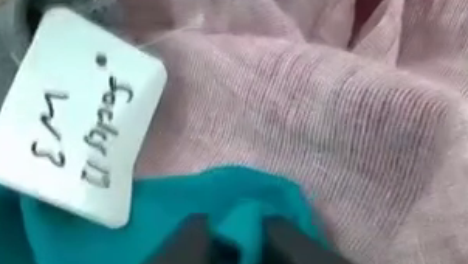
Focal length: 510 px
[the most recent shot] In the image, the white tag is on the left.
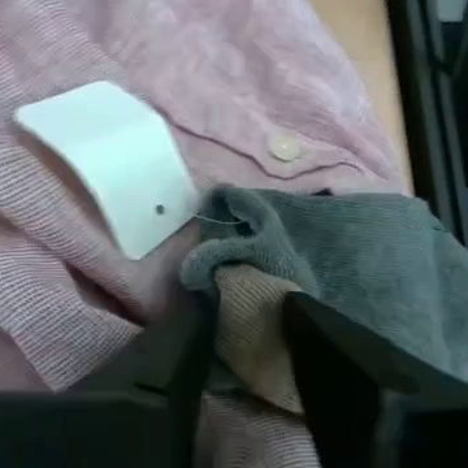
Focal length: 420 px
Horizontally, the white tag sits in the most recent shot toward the left.
